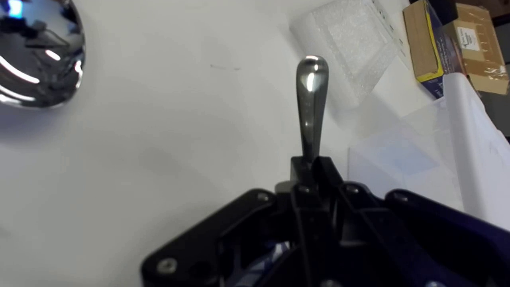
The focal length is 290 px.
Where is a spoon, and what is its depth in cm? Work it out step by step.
Position in the image: (312, 95)
Opposite edges: (312, 55), (312, 162)
Size in pixels = 162 - 55 = 107 px
True size ≈ 6.3 cm
Depth = focal length * true size / size in pixels = 290 * 6.3 / 107 = 17.1 cm
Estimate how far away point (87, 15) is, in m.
0.173
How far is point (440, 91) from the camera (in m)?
0.648
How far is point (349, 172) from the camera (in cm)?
33.3
